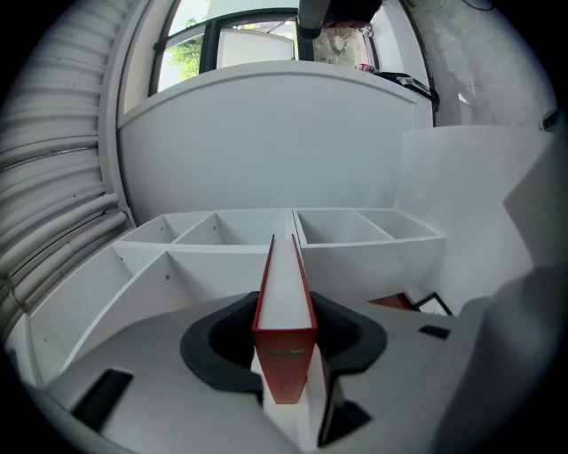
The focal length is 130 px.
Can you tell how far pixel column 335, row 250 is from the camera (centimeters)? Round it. 29cm
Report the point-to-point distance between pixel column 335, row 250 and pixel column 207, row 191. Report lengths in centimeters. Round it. 90cm
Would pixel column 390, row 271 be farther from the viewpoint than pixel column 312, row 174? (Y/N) N
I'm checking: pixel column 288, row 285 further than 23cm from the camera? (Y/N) N
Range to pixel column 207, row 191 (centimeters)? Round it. 84cm
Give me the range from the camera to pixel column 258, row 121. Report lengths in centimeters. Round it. 67cm
